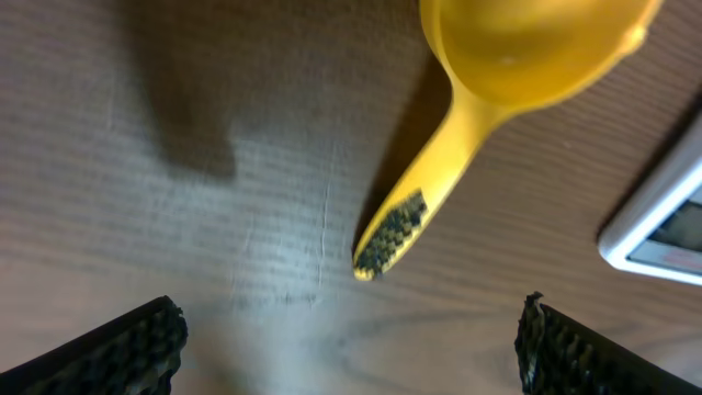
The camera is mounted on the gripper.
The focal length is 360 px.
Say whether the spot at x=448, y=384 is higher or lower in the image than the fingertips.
In the image, the spot at x=448, y=384 appears lower than the fingertips.
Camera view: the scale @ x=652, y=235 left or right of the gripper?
For the scale @ x=652, y=235, it's right.
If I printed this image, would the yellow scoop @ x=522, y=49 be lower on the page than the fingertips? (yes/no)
No.
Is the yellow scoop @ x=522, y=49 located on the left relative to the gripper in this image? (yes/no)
No.
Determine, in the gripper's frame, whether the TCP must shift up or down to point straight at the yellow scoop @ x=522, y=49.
Move up.
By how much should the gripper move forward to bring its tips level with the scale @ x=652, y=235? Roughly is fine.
Roughly 7 cm ahead of the tips.
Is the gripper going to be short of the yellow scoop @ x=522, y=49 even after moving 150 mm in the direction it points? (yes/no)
No.
